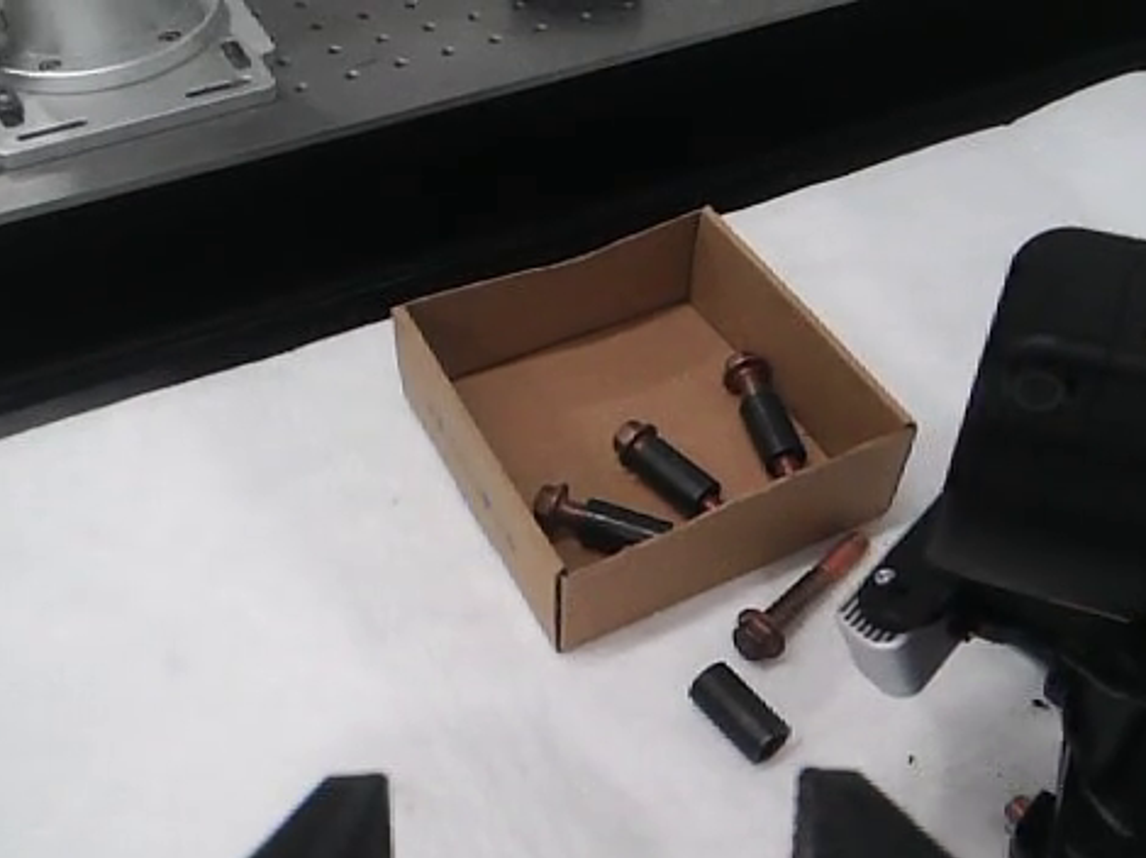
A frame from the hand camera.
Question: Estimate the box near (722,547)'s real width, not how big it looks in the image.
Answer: 15.8 centimeters

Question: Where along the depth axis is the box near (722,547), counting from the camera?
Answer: 43.7 centimeters

